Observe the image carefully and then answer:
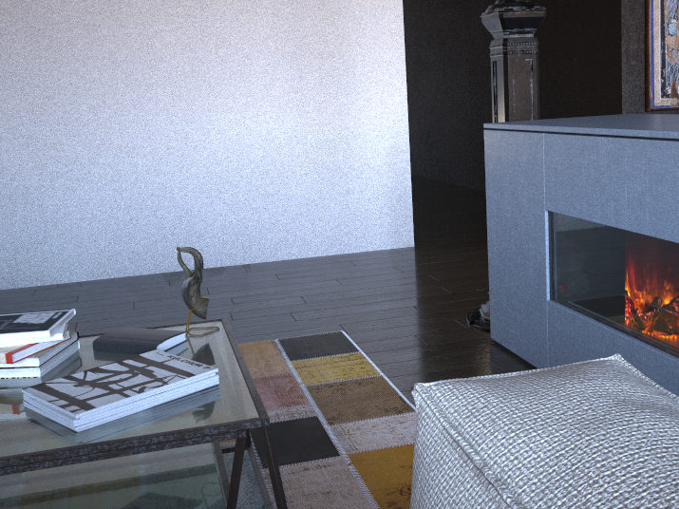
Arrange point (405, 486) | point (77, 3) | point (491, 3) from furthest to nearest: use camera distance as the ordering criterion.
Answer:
point (491, 3) > point (77, 3) > point (405, 486)

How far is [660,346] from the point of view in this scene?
2.16 meters

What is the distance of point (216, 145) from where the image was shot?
4981 millimetres

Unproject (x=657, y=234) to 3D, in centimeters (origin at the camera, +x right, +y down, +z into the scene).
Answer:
(80, -5, 209)

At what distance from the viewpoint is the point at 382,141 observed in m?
5.21

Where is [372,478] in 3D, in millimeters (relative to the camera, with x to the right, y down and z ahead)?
(85, 567, 2146)

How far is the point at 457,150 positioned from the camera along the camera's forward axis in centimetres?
861

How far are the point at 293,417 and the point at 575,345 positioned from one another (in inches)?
35.2

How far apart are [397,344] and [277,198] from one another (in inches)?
80.1

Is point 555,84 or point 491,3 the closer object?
point 555,84

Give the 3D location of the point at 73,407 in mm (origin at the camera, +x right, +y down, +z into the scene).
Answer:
(-478, 276, 1548)

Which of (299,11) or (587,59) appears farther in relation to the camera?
(587,59)

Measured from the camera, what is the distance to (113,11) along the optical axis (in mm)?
4731

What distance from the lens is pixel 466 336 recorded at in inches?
131

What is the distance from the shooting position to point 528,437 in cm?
77

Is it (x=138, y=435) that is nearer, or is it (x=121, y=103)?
(x=138, y=435)

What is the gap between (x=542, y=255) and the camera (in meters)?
2.73

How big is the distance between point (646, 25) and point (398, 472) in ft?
14.2

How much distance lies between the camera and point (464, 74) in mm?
8190

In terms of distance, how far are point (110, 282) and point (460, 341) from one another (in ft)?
7.79

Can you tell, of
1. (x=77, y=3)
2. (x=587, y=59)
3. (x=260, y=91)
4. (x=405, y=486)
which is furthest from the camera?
(x=587, y=59)

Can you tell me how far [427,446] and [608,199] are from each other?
161cm

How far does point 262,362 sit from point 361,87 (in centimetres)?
246
